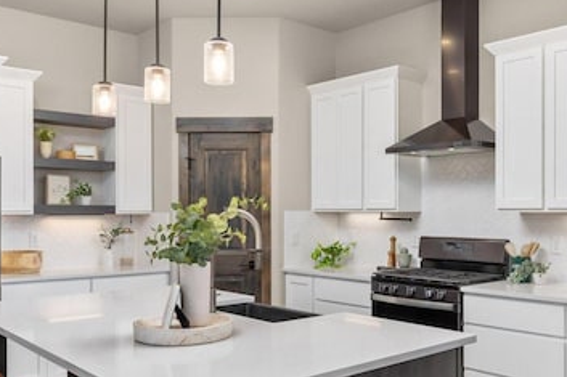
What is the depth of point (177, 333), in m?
2.193
